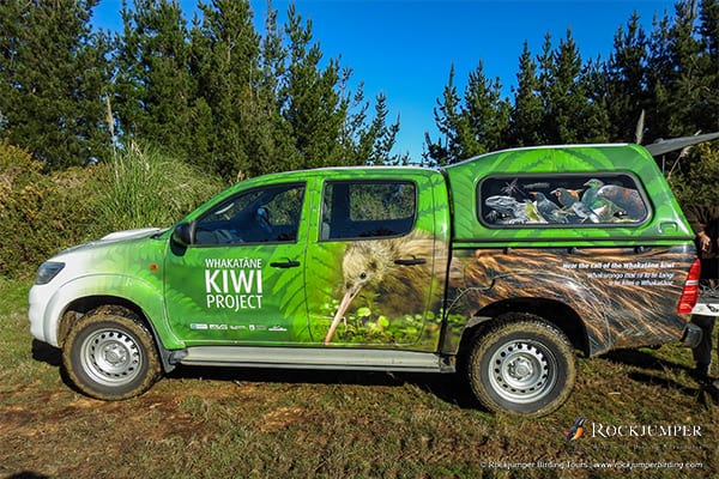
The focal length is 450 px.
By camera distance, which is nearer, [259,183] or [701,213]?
[259,183]

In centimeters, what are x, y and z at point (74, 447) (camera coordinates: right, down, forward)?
(-205, 150, 327)

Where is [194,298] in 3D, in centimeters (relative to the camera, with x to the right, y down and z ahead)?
(-139, 50, 383)

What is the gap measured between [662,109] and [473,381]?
15.7m

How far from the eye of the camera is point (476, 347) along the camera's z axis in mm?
3584

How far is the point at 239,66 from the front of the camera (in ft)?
51.4

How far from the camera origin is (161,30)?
16.5m

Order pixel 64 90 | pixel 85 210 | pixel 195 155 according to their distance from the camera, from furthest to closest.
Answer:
pixel 64 90
pixel 195 155
pixel 85 210

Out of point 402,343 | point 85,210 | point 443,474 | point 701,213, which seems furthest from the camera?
point 85,210

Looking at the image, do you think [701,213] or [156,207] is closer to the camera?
[701,213]

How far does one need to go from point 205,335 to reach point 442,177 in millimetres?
2405

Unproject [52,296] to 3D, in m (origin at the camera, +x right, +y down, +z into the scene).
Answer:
(-2.68, 0.50, 3.97)

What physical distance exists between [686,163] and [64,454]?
17.8 m

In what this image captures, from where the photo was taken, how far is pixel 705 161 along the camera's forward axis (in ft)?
43.4

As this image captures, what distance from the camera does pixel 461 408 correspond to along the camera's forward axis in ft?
12.3

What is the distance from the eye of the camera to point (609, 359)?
15.8 feet

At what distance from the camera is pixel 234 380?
441 centimetres

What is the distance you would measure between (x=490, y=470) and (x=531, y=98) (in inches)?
639

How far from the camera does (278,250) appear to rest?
147 inches

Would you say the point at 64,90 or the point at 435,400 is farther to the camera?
the point at 64,90

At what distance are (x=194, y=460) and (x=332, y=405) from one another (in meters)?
1.19

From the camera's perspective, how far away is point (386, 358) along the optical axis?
3682 millimetres

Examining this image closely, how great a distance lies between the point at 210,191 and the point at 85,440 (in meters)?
7.91
